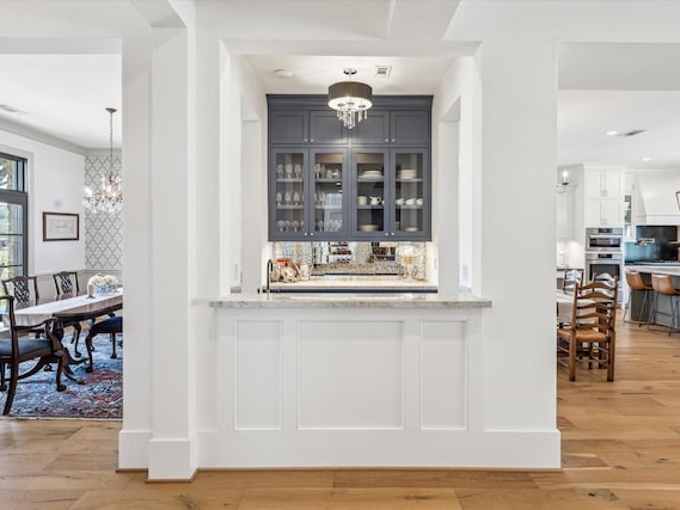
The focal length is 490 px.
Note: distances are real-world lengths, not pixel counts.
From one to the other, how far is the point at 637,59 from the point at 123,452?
12.4 ft

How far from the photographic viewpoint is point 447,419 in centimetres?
280

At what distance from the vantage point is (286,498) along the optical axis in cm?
248

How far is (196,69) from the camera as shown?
9.07 ft

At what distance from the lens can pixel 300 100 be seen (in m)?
4.83

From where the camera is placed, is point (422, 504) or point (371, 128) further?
point (371, 128)

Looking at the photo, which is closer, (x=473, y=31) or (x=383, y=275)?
(x=473, y=31)

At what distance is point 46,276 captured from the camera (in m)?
7.45

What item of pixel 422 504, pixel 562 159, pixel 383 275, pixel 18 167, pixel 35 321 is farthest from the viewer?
pixel 562 159

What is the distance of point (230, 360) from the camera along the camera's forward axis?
2813 mm

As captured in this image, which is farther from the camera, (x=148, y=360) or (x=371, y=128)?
(x=371, y=128)

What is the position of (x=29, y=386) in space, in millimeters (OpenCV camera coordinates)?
(-2828, 1197, 4518)

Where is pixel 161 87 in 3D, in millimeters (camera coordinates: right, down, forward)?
(-960, -902, 2663)

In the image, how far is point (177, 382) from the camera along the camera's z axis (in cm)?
270

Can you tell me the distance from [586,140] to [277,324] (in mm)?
6203

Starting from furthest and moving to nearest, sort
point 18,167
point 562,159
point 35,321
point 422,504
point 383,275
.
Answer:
point 562,159 > point 18,167 > point 383,275 > point 35,321 > point 422,504

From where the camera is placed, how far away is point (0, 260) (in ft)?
21.8

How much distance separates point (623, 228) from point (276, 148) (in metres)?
7.65

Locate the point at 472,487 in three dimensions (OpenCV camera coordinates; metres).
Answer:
(0.70, 1.22, 2.56)

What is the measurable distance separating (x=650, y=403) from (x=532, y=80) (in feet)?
9.54

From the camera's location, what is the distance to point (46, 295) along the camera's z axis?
24.6ft

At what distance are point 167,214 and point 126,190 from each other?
0.31m

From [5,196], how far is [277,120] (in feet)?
14.2
